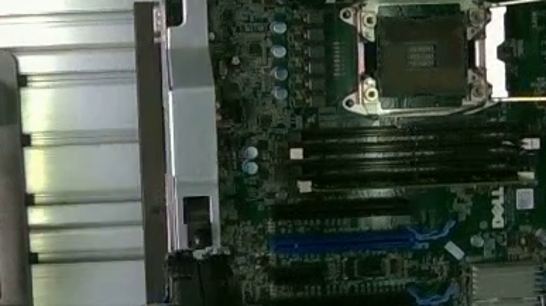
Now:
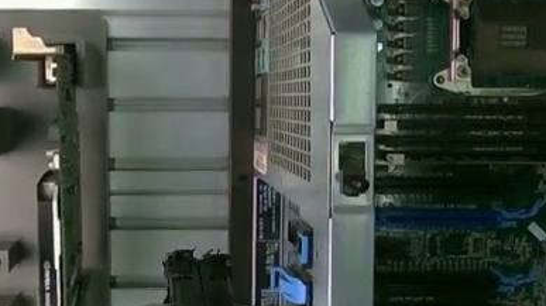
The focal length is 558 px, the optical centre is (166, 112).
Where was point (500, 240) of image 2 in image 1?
[417, 260]
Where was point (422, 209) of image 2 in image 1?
[336, 233]
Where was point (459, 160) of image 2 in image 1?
[371, 182]
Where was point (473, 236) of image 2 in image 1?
[389, 257]
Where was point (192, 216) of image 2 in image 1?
[111, 248]
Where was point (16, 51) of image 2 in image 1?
out of view
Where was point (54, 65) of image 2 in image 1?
out of view
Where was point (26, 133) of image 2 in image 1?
out of view
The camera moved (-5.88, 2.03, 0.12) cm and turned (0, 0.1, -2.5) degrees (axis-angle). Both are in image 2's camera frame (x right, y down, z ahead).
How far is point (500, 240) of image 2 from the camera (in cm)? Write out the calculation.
Match in image 1: (417, 260)
Lens distortion: small
Without the rotation = (417, 260) rotated by (0, -0.1, 2.5) degrees = (409, 271)
Parallax in x = 409 - 500 = -91 px
Pixels from centre = 409 - 166 = 243 px
Depth = (focal length * move right - pixels from centre * move ahead) / parallax = (558 * (-5.88) - 243 * 0.12) / (-91) = (-3281.04 - 29.16) / (-91) = -3310.2 / (-91) = 36.4 cm
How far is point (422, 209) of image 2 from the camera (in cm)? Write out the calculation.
Match in image 1: (336, 233)
Lens distortion: small
Without the rotation = (336, 233) rotated by (0, -0.1, 2.5) degrees = (330, 240)
Parallax in x = 330 - 422 = -92 px
Pixels from centre = 330 - 166 = 164 px
Depth = (focal length * move right - pixels from centre * move ahead) / parallax = (558 * (-5.88) - 164 * 0.12) / (-92) = (-3281.04 - 19.68) / (-92) = -3300.72 / (-92) = 35.9 cm
